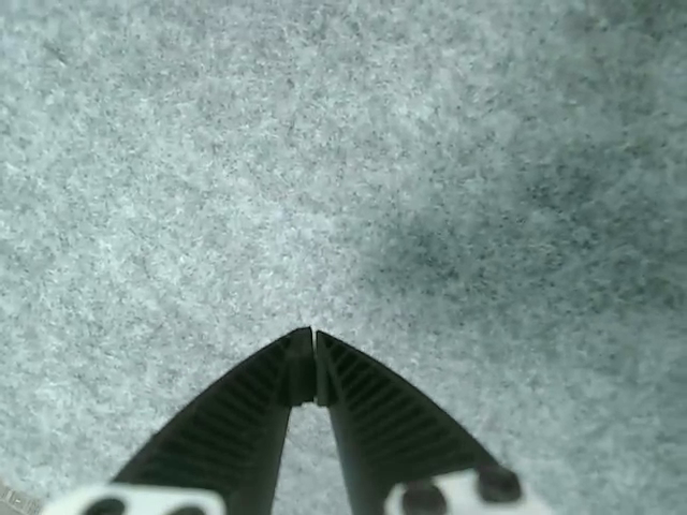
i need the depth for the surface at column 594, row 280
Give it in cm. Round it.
I'd estimate 15 cm.

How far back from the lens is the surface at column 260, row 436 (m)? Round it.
0.09 m.

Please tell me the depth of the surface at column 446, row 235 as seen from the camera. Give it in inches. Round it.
Approximately 6 in.

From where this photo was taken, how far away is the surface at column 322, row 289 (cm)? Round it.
16 cm.

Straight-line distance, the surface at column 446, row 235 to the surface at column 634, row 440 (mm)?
Straight line: 93 mm.

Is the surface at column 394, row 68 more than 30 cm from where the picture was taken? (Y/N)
N

